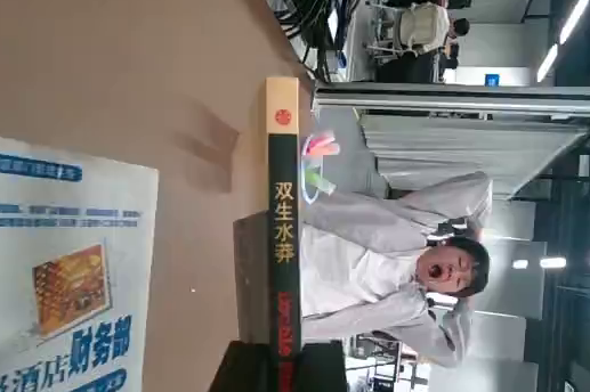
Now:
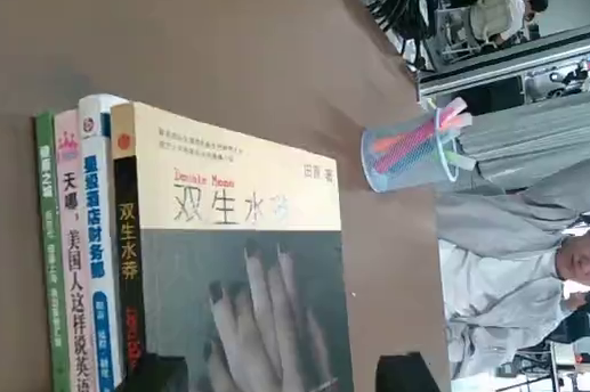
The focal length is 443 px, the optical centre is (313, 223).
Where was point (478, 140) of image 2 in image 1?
[382, 139]
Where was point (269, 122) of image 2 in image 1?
[132, 125]
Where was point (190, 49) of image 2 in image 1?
[51, 48]
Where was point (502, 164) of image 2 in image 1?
[400, 165]
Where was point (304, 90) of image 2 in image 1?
[180, 94]
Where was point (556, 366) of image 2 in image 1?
[401, 354]
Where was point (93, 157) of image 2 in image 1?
out of view
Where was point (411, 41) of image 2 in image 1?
[315, 50]
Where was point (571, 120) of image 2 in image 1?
[463, 141]
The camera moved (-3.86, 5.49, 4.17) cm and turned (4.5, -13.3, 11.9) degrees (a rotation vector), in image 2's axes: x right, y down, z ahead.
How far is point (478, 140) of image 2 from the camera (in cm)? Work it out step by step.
Match in image 1: (382, 139)
Lens distortion: small
Without the rotation = (382, 139) rotated by (-4.5, 13.3, -11.9) degrees = (474, 147)
Shift in y = 147 - 140 = 7 px, too small to triangulate
Depth ~ 476.0 cm
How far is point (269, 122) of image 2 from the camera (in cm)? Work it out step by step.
Match in image 1: (132, 125)
Lens distortion: small
Without the rotation = (132, 125) rotated by (-4.5, 13.3, -11.9) degrees = (233, 192)
Shift in y = 192 - 122 = 70 px
Pixels from centre = 192 - 223 = -31 px
Depth = (focal length * move down - pixels from centre * move ahead) / shift = (443 * 5.49 - (-31) * 4.17) / 70 = (2432.07 - (-129.27)) / 70 = 2561.34 / 70 = 36.6 cm
